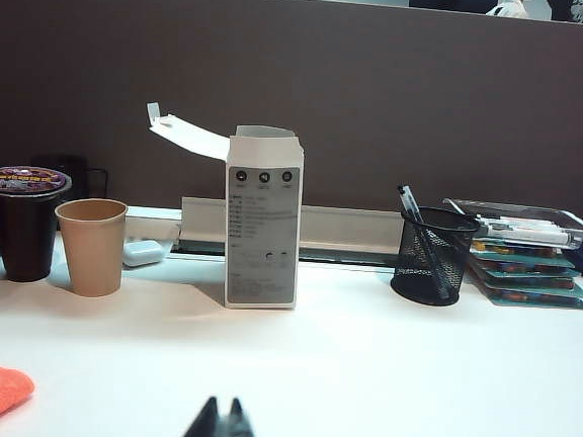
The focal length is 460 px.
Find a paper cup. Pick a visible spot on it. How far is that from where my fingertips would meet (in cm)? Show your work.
Where the fingertips would meet: pixel (222, 415), depth ≈ 9.5 cm
Paper cup: pixel (91, 224), depth ≈ 47.5 cm
Forward = object depth − fingertip depth = 47.5 − 9.5 = 38.0 cm
Right of the fingertips ≈ -17.2 cm
Down from the fingertips ≈ -4.5 cm
Total distance = √(forward² + right² + down²) = √(38.0² + (-17.2)² + (-4.5)²) = 42.0 cm
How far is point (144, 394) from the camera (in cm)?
37.5
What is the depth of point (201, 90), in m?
0.69
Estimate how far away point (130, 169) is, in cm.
72.6
